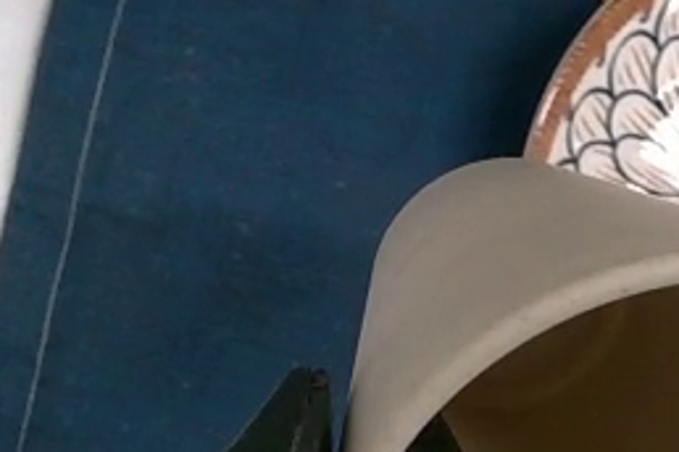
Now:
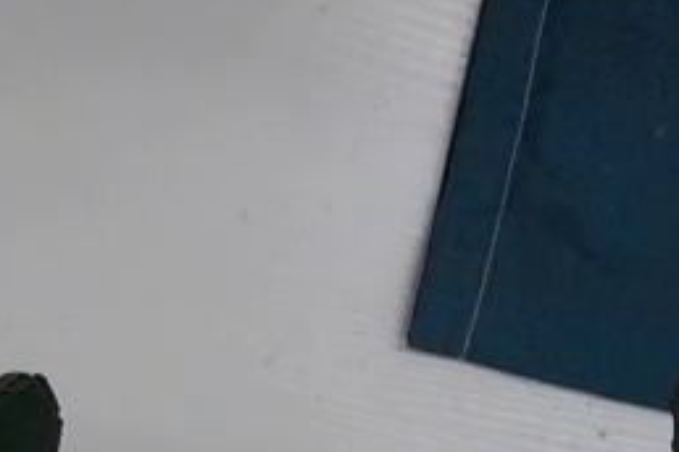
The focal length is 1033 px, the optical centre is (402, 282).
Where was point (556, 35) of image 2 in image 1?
[74, 290]
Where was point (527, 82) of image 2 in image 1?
[43, 340]
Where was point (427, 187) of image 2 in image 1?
out of view
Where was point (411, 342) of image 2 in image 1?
out of view
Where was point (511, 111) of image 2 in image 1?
[26, 369]
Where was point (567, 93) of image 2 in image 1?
[87, 349]
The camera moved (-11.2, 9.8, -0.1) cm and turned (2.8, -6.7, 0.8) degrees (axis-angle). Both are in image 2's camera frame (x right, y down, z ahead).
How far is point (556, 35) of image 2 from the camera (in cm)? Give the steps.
Match in image 1: (74, 290)
Lens distortion: small
Corrected for the turn = (74, 290) rotated by (-2.8, 6.7, -0.8) degrees = (203, 343)
Disparity in x = 203 − 556 = -353 px
Pixels from centre = 203 − 402 = -199 px
Depth = (focal length × move right − pixels from centre × move ahead) / disparity = (1033 × (-11.2) − (-199) × (-0.1)) / (-353) = (-11569.6 − 19.9) / (-353) = -11589.5 / (-353) = 32.8 cm
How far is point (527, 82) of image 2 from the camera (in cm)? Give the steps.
Match in image 1: (43, 340)
Lens distortion: small
Corrected for the turn = (43, 340) rotated by (-2.8, 6.7, -0.8) degrees = (174, 392)
Disparity in x = 174 − 527 = -353 px
Pixels from centre = 174 − 402 = -228 px
Depth = (focal length × move right − pixels from centre × move ahead) / disparity = (1033 × (-11.2) − (-228) × (-0.1)) / (-353) = (-11569.6 − 22.8) / (-353) = -11592.4 / (-353) = 32.8 cm
